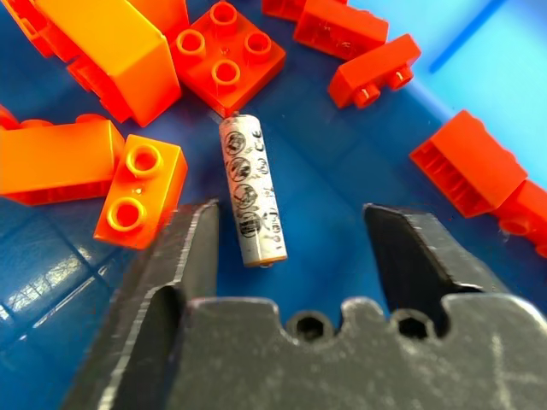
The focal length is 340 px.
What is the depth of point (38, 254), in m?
0.102
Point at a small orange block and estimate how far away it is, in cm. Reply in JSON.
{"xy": [225, 59], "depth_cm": 11.5}
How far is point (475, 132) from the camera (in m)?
0.112
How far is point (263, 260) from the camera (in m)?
0.096
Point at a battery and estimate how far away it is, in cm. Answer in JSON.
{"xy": [255, 209], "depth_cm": 10.0}
